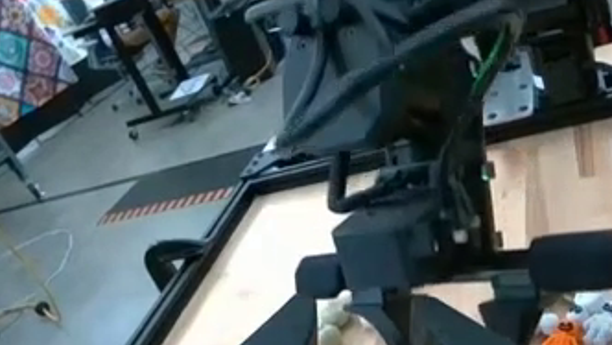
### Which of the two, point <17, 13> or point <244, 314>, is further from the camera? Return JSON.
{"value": "point <17, 13>"}

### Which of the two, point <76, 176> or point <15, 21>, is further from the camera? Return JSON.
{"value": "point <15, 21>"}

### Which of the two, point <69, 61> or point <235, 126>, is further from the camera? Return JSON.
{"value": "point <69, 61>"}

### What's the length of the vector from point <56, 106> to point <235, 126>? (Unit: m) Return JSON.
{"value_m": 2.80}

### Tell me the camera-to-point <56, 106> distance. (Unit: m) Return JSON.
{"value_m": 5.86}

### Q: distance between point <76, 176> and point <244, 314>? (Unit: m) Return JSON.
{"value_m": 4.21}

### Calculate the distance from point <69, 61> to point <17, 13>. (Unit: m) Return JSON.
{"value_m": 0.60}

